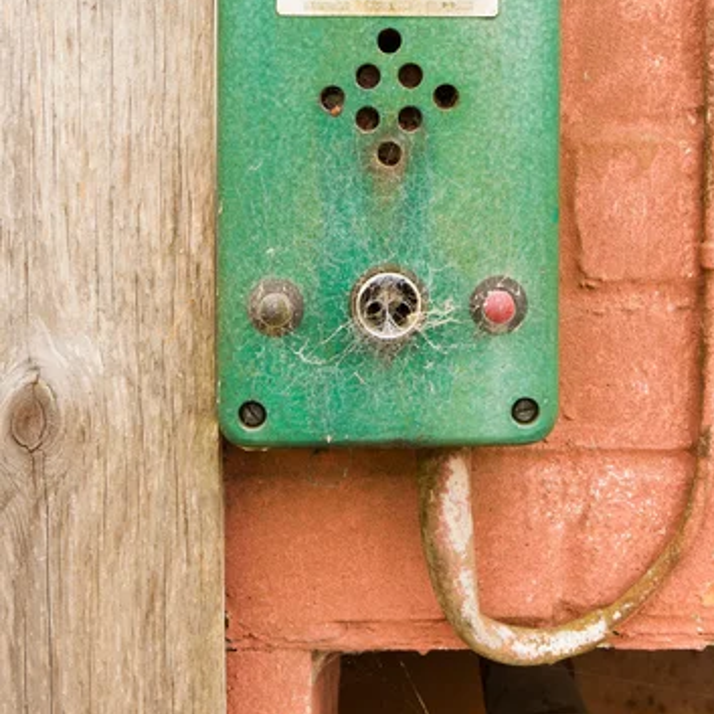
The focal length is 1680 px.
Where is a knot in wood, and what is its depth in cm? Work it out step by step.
Position in the image: (31, 415)
Opposite edges: (27, 450), (37, 379)
Size in the image = √((37 - 27)² + (450 - 379)²) = 72 px
Physical size ≈ 3.3 cm
Depth = focal length · physical size / size in the image = 1680 · 3.3 / 72 = 77.0 cm
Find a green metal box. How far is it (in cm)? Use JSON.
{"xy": [387, 144], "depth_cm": 74.6}
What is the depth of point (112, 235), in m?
0.782
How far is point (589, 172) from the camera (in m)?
0.798
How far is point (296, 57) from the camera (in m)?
0.745
